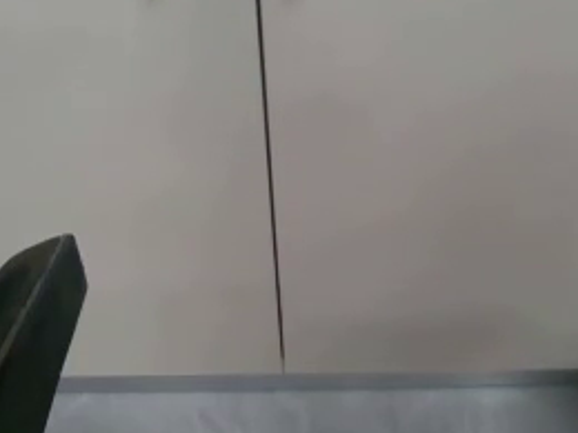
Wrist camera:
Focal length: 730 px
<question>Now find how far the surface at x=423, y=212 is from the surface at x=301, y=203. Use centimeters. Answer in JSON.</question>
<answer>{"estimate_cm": 10.1}</answer>
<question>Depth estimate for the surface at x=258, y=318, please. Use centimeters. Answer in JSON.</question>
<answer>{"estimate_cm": 69.5}</answer>
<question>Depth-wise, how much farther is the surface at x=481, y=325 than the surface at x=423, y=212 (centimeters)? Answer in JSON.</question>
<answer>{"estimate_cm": 11.2}</answer>
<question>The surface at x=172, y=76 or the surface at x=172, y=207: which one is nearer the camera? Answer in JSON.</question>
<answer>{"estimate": "surface at x=172, y=76"}</answer>
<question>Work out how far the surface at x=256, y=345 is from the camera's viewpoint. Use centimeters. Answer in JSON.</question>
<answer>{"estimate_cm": 72.9}</answer>
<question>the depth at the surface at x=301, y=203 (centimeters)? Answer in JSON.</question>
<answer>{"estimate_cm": 58.6}</answer>
